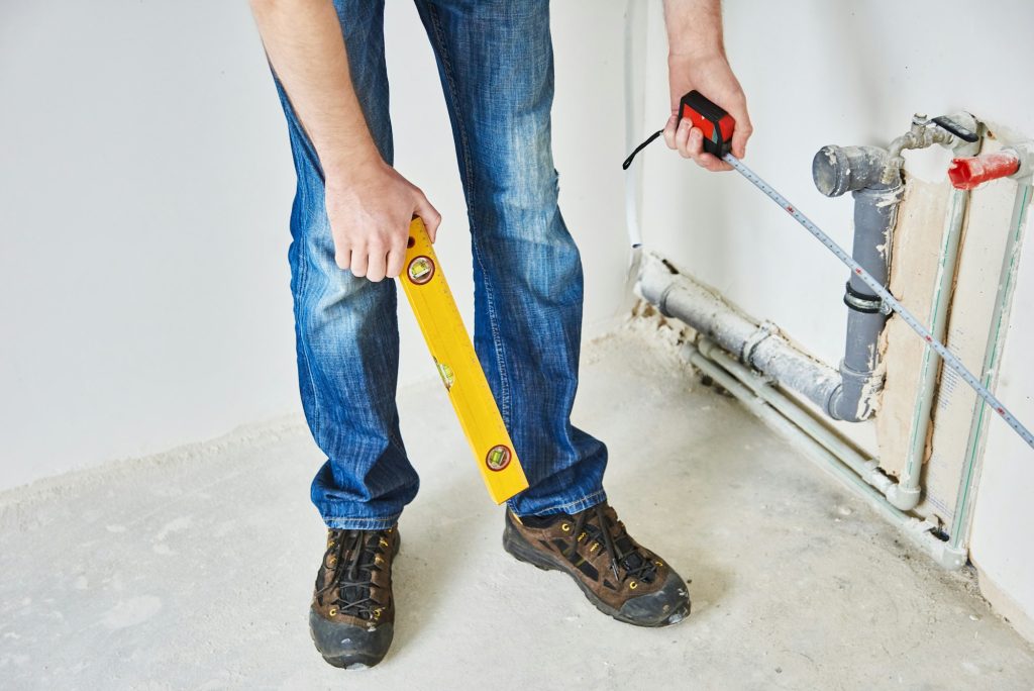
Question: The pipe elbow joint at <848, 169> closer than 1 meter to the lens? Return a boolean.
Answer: False

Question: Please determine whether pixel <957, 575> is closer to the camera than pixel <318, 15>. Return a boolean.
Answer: False

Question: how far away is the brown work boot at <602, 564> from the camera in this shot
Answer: About 2.20 meters.

